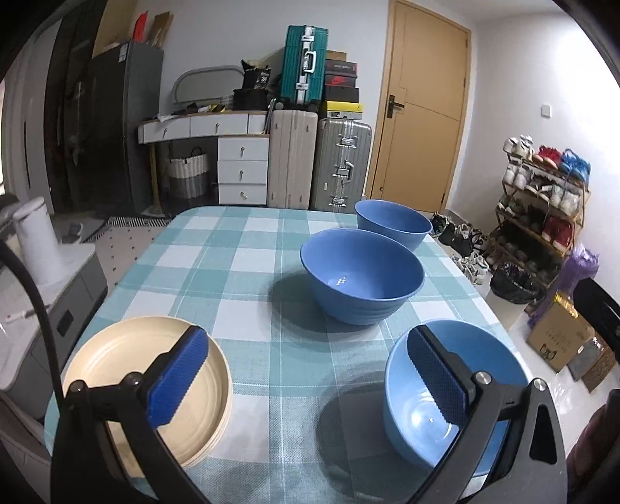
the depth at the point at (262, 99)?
The depth of the point at (262, 99) is 127 centimeters.
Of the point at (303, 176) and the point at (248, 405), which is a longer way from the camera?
When the point at (303, 176) and the point at (248, 405) are compared by camera distance, the farther is the point at (303, 176).
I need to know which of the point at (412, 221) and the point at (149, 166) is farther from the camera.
Measured from the camera, the farther of the point at (412, 221) and the point at (149, 166) is the point at (149, 166).
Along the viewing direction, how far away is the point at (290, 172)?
Relative to the camera, the point at (290, 172) sits at a depth of 147 centimeters.
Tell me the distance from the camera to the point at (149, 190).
Seen from the camera, the point at (149, 190) lies at a depth of 160 centimeters.
